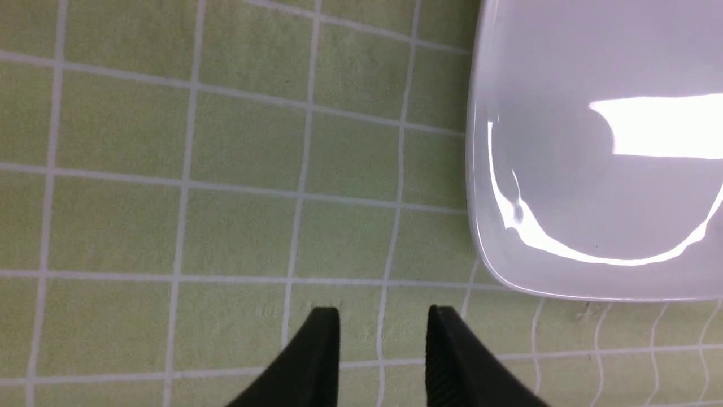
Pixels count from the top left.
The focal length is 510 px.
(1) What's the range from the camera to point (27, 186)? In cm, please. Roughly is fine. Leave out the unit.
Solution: 19
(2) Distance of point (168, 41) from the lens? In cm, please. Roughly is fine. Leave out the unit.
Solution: 20
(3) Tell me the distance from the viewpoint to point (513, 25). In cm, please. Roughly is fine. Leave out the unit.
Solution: 26
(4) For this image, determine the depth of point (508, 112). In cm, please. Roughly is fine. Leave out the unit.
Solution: 26
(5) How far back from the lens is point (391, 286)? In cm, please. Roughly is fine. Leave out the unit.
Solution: 25
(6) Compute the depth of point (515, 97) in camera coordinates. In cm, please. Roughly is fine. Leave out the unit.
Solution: 26
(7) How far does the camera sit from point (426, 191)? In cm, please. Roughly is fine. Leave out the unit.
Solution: 25
